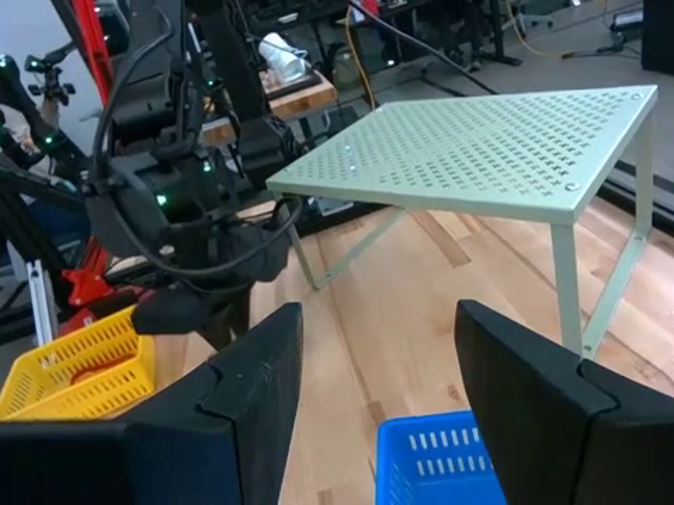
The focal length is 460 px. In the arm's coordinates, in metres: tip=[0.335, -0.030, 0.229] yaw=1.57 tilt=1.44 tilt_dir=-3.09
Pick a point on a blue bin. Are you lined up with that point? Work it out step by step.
Blue bin: pixel (434, 463)
Spot straight below the gripper: below the image
Offset right in the image: about -0.019 m
Offset up in the image: about 0.120 m
Image right, in the arm's axes = (cos(yaw), sin(yaw)) = (cos(1.57), sin(1.57)) = (0.001, 1.000)
Image up, in the arm's axes = (-sin(yaw), cos(yaw)) = (-1.000, 0.001)
Move = offset right * image right + offset up * image up = -0.019 * (0.001, 1.000) + 0.120 * (-1.000, 0.001) = (-0.120, -0.019) m
Goal = tip + move = (0.335, -0.030) + (-0.120, -0.019) = (0.215, -0.049) m
Length of the move = sqrt((-0.120)^2 + (-0.019)^2) = 0.121 m
Lined up (within 0.02 m)? 0.121 >= 0.02, so no
